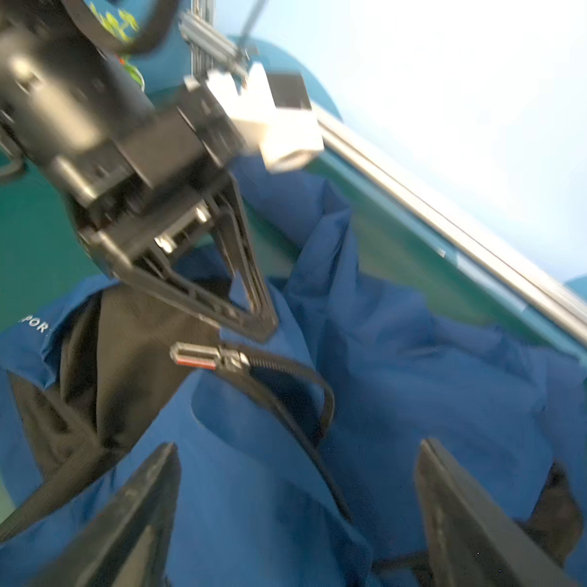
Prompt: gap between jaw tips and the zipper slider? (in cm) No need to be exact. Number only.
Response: 8

